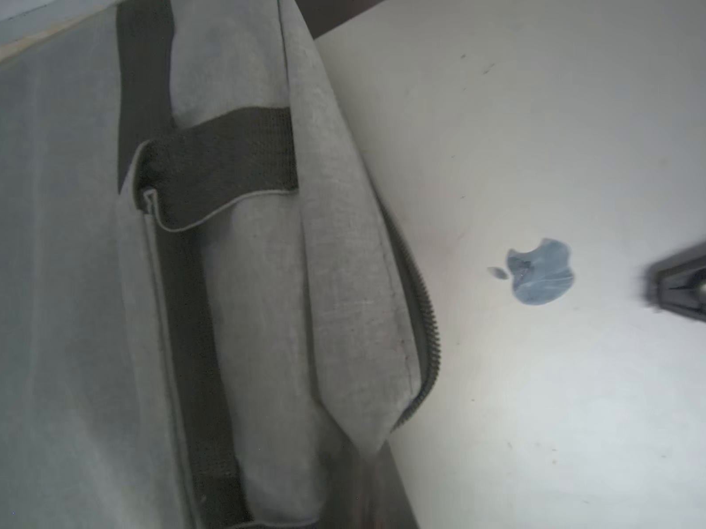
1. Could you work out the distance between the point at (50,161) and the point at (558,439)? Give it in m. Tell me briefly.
Around 0.269 m.
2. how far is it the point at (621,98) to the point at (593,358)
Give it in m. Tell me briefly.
Roughly 0.115 m in a straight line.
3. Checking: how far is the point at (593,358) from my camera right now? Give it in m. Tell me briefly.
0.135 m from the camera.
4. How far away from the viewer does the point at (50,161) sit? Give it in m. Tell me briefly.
Looks like 0.141 m.
